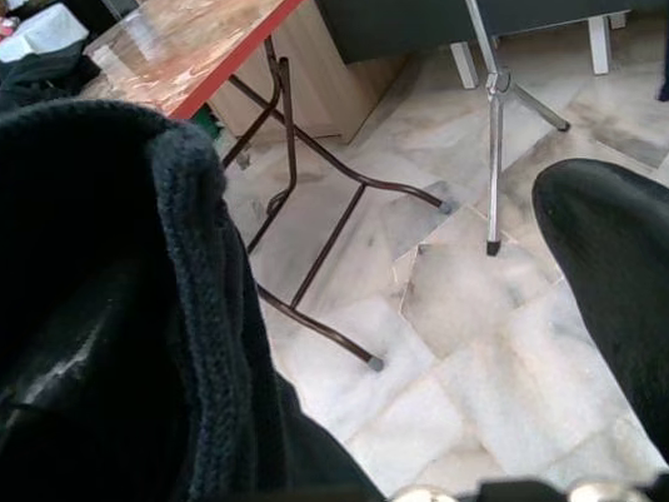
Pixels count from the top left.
Operator: Estimate the distance between the camera and pixel x=452, y=142.
Robot: 142.9 cm
Operator: Could you figure out which of pixel x=468, y=218 and pixel x=528, y=467 is farther away?
Robot: pixel x=468, y=218
Operator: Which one is closer to the lens, pixel x=402, y=251 or pixel x=482, y=354, in this image?
Robot: pixel x=482, y=354
Operator: From where this photo was taken, how far away is pixel x=280, y=306?
Robot: 110.5 cm
Operator: In this picture, how far from the camera is pixel x=417, y=307?
Robot: 110.5 cm
Operator: How far apart are pixel x=402, y=251 and pixel x=280, y=306 in real space, point to point?
Robot: 33.3 cm
